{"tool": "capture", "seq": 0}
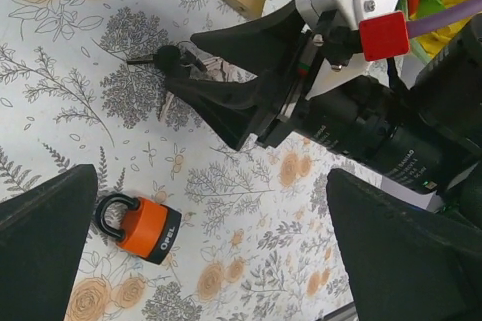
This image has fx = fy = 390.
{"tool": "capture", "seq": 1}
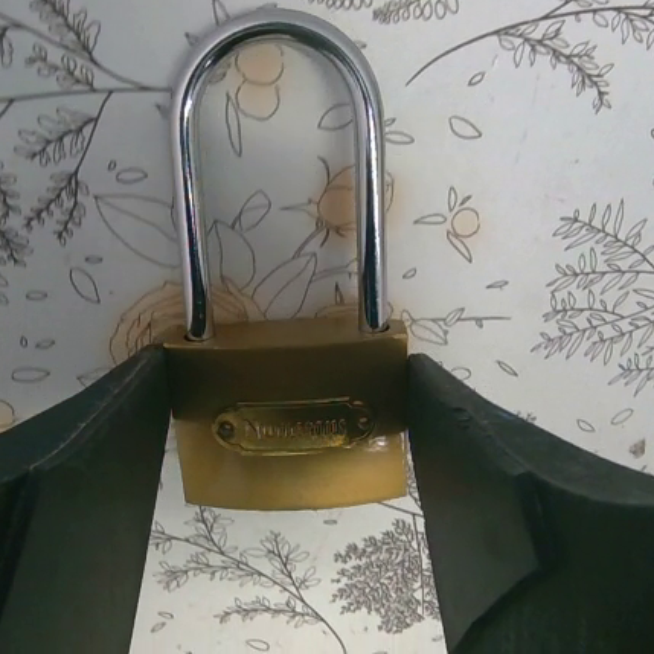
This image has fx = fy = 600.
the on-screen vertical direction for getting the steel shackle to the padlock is down
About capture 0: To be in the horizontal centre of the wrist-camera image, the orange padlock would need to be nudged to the right.
